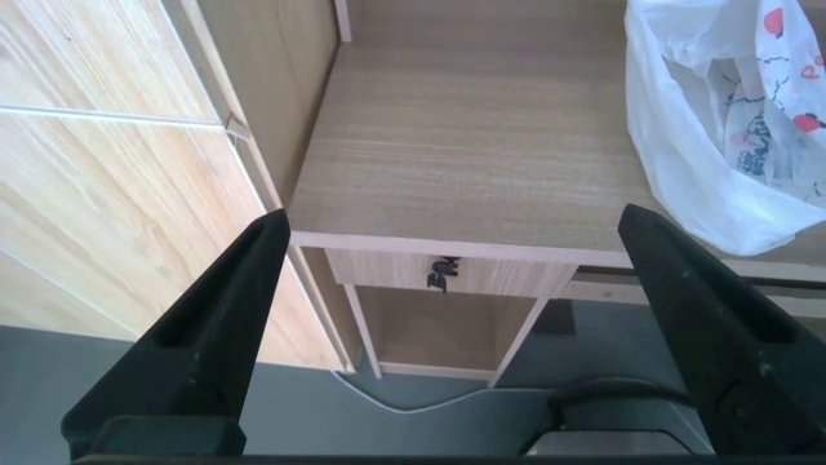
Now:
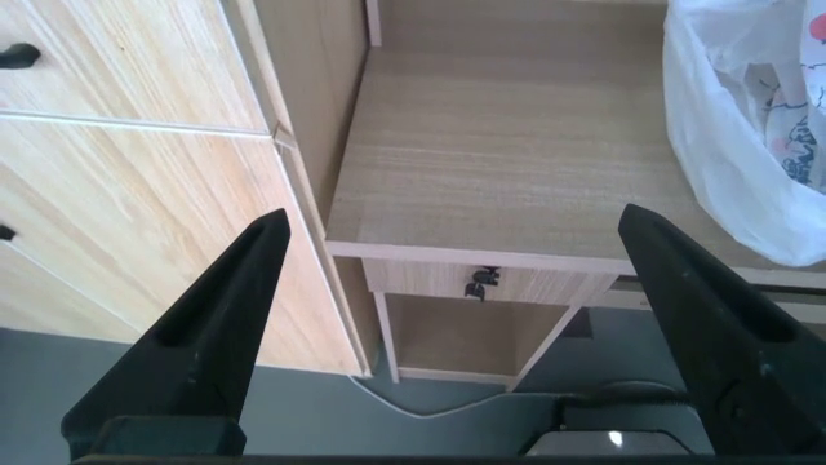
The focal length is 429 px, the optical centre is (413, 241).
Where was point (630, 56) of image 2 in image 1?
[598, 51]
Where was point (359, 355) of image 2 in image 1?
[339, 350]
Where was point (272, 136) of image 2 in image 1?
[225, 126]
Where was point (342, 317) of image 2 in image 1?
[316, 310]
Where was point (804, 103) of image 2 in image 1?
[762, 97]
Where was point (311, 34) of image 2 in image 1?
[268, 27]
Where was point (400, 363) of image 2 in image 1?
[381, 358]
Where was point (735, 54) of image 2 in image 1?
[698, 49]
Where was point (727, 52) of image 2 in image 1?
[691, 47]
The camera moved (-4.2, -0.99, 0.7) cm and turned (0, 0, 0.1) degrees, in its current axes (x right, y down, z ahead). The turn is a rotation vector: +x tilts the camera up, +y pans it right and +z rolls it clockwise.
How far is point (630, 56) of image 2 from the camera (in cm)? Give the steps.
Match in image 1: (598, 51)
Lens distortion: small
With the camera's turn undone = (598, 51) rotated by (0, 0, -0.1) degrees = (598, 51)
Parallax in x = 598 − 630 = -32 px
Pixels from centre = 598 − 413 = 185 px
Depth = (focal length × move right − pixels from centre × move ahead) / parallax = (429 × (-4.2) − 185 × 0.7) / (-32) = (-1801.8 − 129.5) / (-32) = -1931.3 / (-32) = 60.4 cm
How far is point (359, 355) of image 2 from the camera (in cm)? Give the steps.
Match in image 1: (339, 350)
Lens distortion: small
With the camera's turn undone = (339, 350) rotated by (0, 0, -0.1) degrees = (339, 350)
Parallax in x = 339 − 359 = -20 px
Pixels from centre = 339 − 413 = -74 px
Depth = (focal length × move right − pixels from centre × move ahead) / parallax = (429 × (-4.2) − (-74) × 0.7) / (-20) = (-1801.8 − (-51.8)) / (-20) = -1750 / (-20) = 87.5 cm
